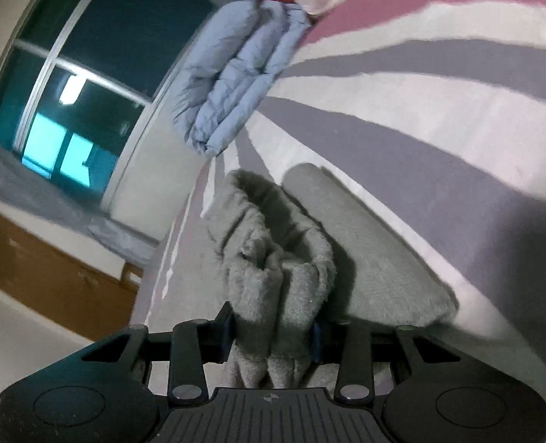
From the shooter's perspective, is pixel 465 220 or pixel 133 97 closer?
pixel 465 220

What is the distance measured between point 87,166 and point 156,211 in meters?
0.602

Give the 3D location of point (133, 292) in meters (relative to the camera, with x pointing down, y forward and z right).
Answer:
(0.516, 1.893, -1.040)

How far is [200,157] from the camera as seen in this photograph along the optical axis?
1667 mm

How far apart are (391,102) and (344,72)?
14.9 centimetres

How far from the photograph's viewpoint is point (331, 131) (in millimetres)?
263

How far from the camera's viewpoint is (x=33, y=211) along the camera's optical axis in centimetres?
141.6

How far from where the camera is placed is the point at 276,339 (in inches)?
4.48

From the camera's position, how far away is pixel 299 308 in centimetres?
11.4

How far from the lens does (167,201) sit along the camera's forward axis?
173.5cm

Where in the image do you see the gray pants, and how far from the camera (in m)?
[367, 252], 0.127 m

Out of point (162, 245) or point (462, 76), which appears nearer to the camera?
point (462, 76)

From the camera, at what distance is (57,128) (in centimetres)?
144.0

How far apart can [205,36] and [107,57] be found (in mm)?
1203

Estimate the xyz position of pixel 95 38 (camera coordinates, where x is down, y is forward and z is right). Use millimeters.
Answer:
(-1199, 1267, -1123)

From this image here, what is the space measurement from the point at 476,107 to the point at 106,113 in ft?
6.278

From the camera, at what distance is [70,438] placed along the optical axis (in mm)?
31

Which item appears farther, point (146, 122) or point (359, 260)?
point (146, 122)
